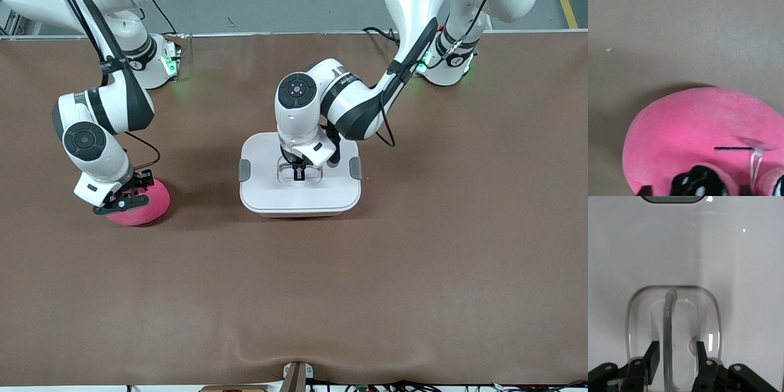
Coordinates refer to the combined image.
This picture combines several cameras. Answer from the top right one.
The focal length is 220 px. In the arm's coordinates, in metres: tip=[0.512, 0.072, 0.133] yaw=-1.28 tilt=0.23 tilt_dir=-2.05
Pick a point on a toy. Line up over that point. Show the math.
Toy: pixel (703, 136)
Where the gripper would land: (696, 194)
Error right in the image ≈ 0.010 m
Error up in the image ≈ 0.039 m
Image right, in the arm's axes = (cos(yaw), sin(yaw)) = (cos(-1.28), sin(-1.28)) = (0.287, -0.958)
Image up, in the arm's axes = (-sin(yaw), cos(yaw)) = (0.958, 0.287)
Move = error right * image right + error up * image up = 0.010 * (0.287, -0.958) + 0.039 * (0.958, 0.287) = (0.040, 0.002) m
Target = tip + move = (0.512, 0.072) + (0.040, 0.002) = (0.552, 0.074) m
Length of the move = sqrt(0.040^2 + 0.002^2) = 0.040 m
Lined up already (within 0.02 m)? 0.040 >= 0.02, so no
